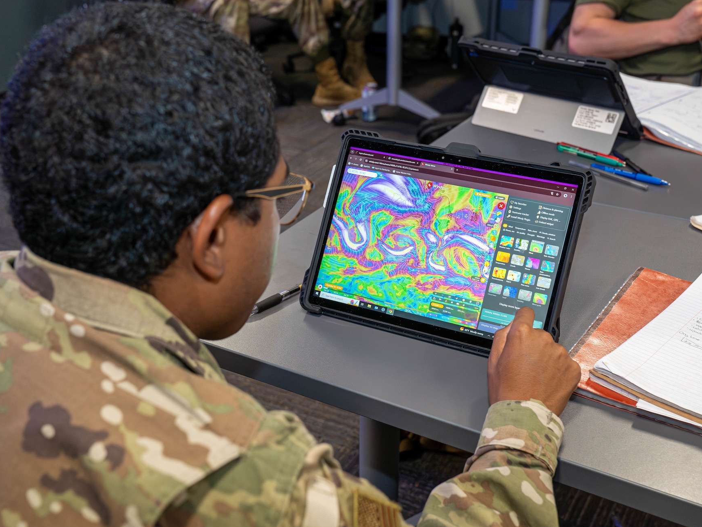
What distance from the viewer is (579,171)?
799 millimetres

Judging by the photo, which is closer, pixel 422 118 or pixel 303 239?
pixel 303 239

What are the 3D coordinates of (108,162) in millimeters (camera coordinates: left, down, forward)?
(181, -75, 492)

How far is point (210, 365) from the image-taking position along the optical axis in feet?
1.90

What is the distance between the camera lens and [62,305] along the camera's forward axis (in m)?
0.54

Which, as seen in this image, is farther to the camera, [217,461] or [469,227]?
[469,227]

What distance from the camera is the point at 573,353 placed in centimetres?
80

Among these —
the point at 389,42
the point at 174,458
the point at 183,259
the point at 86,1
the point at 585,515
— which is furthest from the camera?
the point at 86,1

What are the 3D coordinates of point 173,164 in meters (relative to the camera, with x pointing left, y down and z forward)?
(0.14, -0.08, 0.51)

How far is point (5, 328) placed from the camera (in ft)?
1.69

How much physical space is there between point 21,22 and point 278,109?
1.52m

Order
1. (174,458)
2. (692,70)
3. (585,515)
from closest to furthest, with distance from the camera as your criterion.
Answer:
(174,458) < (585,515) < (692,70)

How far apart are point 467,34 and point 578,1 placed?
2661mm

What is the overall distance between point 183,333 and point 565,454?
0.41 metres

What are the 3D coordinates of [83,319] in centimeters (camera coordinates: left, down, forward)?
(21, 4, 53)

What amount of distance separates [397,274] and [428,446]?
31.5 inches

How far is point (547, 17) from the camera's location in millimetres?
2998

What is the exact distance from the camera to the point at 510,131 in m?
1.43

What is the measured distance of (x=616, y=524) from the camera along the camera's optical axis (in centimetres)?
133

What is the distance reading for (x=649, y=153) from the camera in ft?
4.39

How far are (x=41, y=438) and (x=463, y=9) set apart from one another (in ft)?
14.8

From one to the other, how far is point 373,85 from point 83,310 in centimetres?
322
